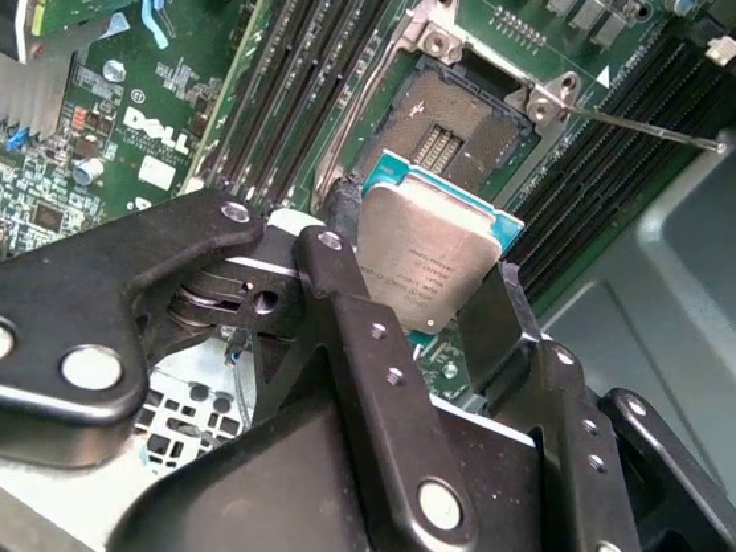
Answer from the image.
Estimate the distance that separates the point at (324, 299) and the cpu @ (424, 257).
A) 11.4 centimetres B) 5.9 centimetres
B)

Compute the depth of the point at (66, 16) in camera coordinates.
A) 13.2 centimetres B) 6.2 centimetres
A)

How far is the point at (324, 299) from where the picture was taken?
A) 9.1 centimetres B) 17.2 centimetres C) 4.8 centimetres
A)

is the cpu @ (424, 257) more distant from the lens than the point at (650, 479)
A) Yes B) No
A)

The point at (19, 180) to the point at (542, 273), how far?
A) 23.3 centimetres B) 47.1 centimetres C) 5.7 centimetres D) 11.5 centimetres
A)

